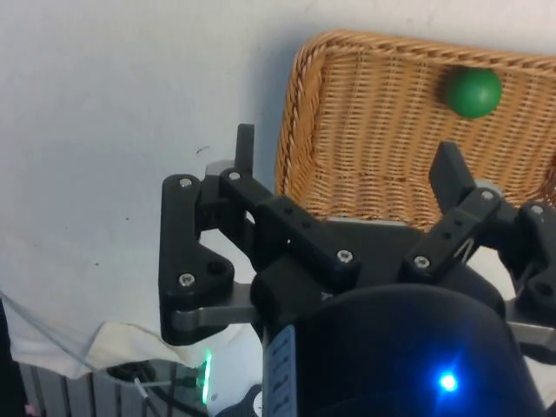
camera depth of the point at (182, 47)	455 mm
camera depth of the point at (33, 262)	630 mm
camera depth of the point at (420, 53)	391 mm
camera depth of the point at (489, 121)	485 mm
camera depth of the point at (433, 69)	453 mm
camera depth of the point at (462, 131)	492 mm
